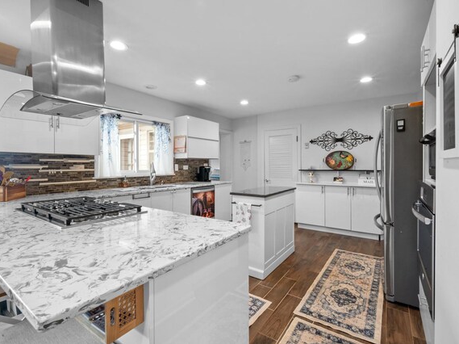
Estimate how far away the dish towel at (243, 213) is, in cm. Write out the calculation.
Edge pixels: (241, 202), (241, 223)
Physical span ≈ 24.6 cm
Span in the image = 223 - 202 = 21 px
Focal length ≈ 240 px
Distance from the camera = focal length · physical span / span in the image = 240 · 24.6 / 21 = 281.1 cm
